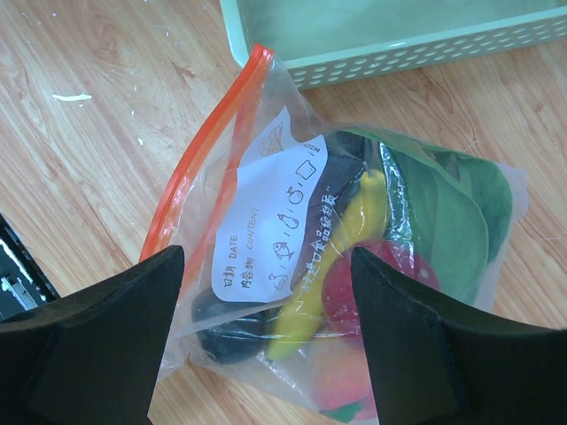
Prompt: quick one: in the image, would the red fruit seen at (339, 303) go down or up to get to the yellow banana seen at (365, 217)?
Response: up

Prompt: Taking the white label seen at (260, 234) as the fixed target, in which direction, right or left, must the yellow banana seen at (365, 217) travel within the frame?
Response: left

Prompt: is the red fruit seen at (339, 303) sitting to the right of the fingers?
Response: Yes

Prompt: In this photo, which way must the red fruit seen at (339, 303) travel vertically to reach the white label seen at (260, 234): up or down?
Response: up

